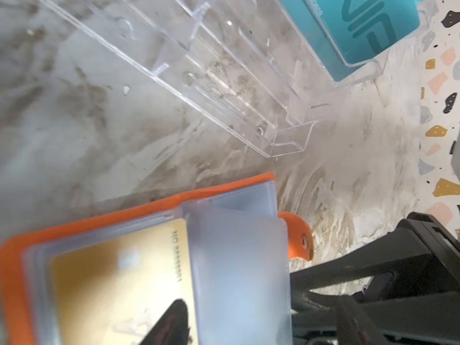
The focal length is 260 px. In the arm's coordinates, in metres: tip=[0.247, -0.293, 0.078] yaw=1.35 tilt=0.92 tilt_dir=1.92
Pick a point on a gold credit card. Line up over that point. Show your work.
Gold credit card: pixel (119, 280)
Spot straight below the gripper: (178, 273)
Error right in the picture ≈ -0.027 m
Error up in the picture ≈ 0.005 m (as if seen from straight overhead; perspective puts the point's pixel below the landing spot)
Picture right, in the arm's axes = (cos(yaw), sin(yaw)) = (cos(1.35), sin(1.35)) = (0.219, 0.976)
Picture up, in the arm's axes = (-sin(yaw), cos(yaw)) = (-0.976, 0.219)
Move = error right × picture right + error up × picture up = -0.027 × (0.219, 0.976) + 0.005 × (-0.976, 0.219) = (-0.011, -0.025) m
Goal = tip + move = (0.247, -0.293) + (-0.011, -0.025) = (0.236, -0.318) m
Length of the move = √((-0.011)² + (-0.025)²) = 0.027 m
Already lined up (within 0.02 m)? 0.027 ≥ 0.02, so no
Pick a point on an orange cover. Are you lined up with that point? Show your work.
Orange cover: pixel (9, 256)
Spot straight below the gripper: (178, 273)
Error right in the picture ≈ -0.060 m
Error up in the picture ≈ 0.020 m
Picture right, in the arm's axes = (cos(yaw), sin(yaw)) = (cos(1.35), sin(1.35)) = (0.219, 0.976)
Picture up, in the arm's axes = (-sin(yaw), cos(yaw)) = (-0.976, 0.219)
Move = error right × picture right + error up × picture up = -0.060 × (0.219, 0.976) + 0.020 × (-0.976, 0.219) = (-0.033, -0.054) m
Goal = tip + move = (0.247, -0.293) + (-0.033, -0.054) = (0.214, -0.347) m
Length of the move = √((-0.033)² + (-0.054)²) = 0.063 m
Lined up (within 0.02 m)? 0.063 ≥ 0.02, so no
